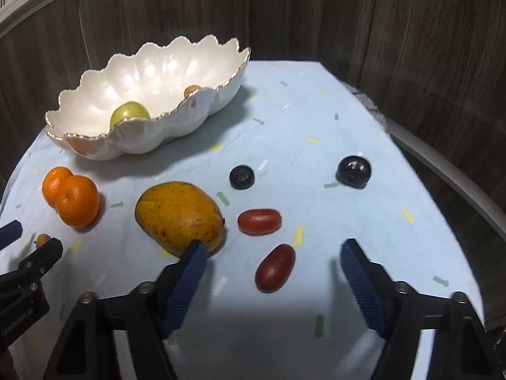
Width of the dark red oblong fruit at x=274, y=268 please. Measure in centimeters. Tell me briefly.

Probably around 1.8 cm.

